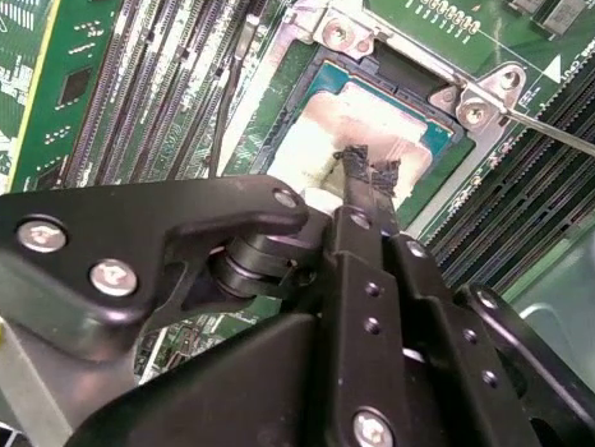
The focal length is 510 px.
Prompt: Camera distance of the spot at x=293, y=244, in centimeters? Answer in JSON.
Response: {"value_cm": 11.0}

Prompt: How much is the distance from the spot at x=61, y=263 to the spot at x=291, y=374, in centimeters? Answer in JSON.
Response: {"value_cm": 3.5}

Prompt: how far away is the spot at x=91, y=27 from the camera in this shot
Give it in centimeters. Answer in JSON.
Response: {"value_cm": 12.6}

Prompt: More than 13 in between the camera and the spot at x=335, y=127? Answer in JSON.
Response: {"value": false}

